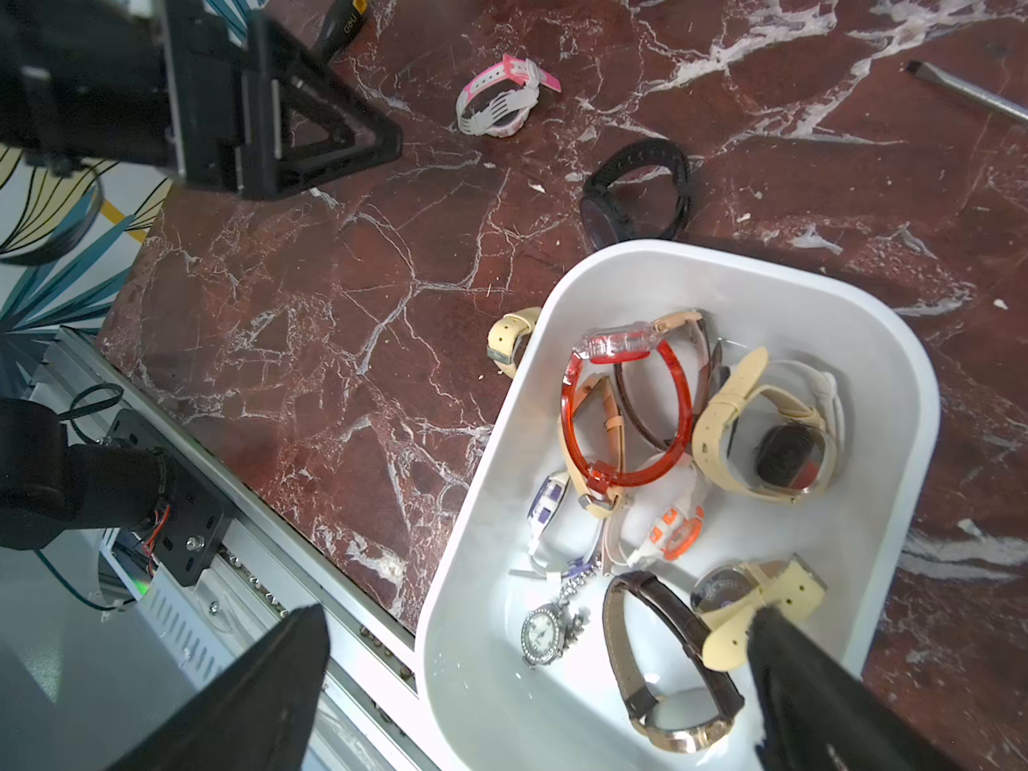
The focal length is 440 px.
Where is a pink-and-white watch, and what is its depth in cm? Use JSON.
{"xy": [503, 117], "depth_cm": 33.2}
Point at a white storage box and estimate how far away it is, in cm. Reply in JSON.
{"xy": [520, 719], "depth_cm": 22.1}
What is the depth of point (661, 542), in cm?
21.2
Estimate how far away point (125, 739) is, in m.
0.35
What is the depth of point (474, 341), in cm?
31.4
